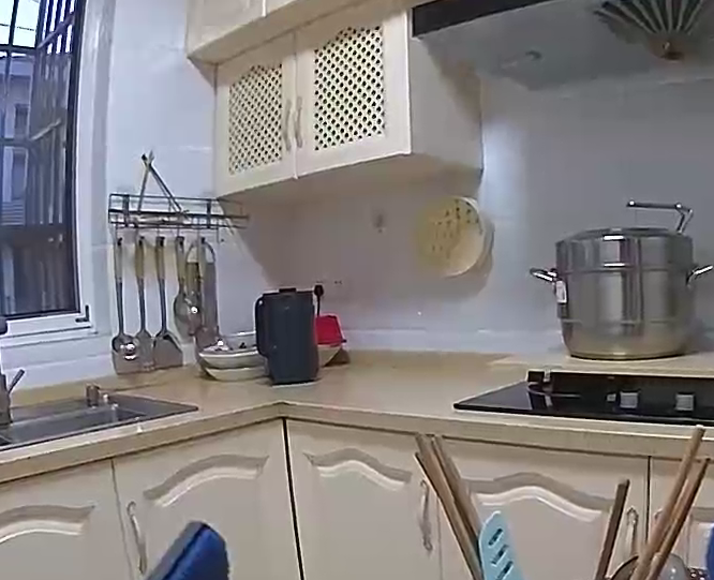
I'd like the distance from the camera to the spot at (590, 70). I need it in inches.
~54.9 inches
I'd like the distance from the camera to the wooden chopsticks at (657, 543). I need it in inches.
~12.4 inches
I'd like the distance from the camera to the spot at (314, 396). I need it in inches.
~56.4 inches
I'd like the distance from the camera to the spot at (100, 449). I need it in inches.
~41.8 inches
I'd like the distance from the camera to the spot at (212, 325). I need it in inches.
~74.3 inches
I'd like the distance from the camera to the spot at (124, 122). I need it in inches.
~67.7 inches
